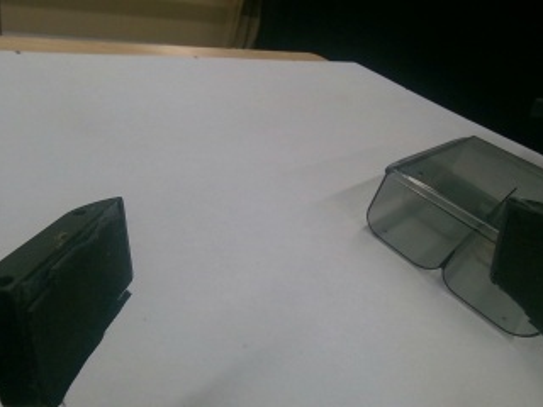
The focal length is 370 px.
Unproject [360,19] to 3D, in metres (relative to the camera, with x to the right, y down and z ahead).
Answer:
(0.283, -0.586, 1.166)

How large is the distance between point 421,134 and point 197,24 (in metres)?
1.450

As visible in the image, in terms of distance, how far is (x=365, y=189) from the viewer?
0.316 metres

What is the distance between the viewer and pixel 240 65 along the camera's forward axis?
51.6 cm

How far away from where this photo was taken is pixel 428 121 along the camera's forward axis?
1.845ft

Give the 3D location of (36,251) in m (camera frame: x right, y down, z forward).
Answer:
(-0.040, 0.008, 0.063)

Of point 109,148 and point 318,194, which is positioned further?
point 318,194

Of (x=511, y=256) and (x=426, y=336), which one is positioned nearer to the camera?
(x=511, y=256)

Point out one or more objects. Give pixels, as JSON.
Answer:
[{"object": "box", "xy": [457, 204]}]

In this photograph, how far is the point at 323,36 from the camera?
4.400 feet

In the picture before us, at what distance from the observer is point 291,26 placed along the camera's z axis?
1.523 m

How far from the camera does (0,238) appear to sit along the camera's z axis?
0.556ft

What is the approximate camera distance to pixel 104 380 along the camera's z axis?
132mm

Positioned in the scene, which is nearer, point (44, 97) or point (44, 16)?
point (44, 97)

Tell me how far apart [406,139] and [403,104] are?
177mm

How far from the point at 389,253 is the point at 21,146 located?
0.810ft

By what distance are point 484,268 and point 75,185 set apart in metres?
0.244

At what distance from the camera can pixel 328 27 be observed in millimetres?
1313
